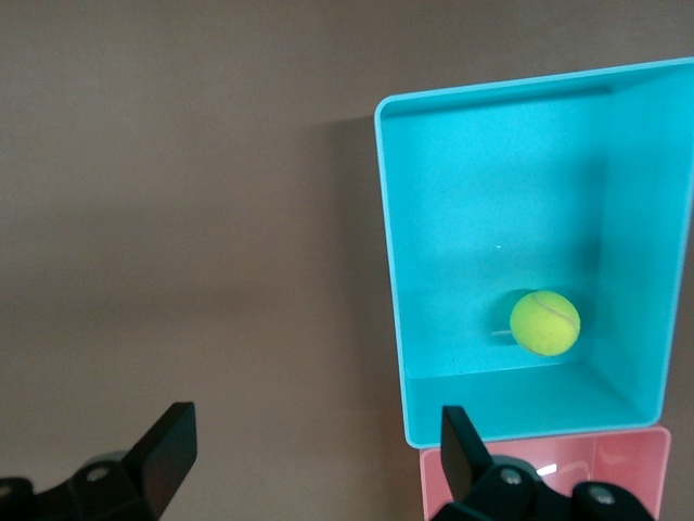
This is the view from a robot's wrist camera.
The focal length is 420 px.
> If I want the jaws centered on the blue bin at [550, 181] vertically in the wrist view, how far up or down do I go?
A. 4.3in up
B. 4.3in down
A.
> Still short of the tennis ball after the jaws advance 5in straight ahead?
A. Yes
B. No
A.
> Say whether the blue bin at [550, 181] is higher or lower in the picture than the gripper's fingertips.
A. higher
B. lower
A.
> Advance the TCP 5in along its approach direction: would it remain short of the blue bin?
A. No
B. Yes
B.
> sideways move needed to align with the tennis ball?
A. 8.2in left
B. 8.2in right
B.
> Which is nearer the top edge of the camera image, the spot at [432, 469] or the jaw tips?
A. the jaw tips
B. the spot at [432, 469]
A.
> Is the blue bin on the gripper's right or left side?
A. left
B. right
B.
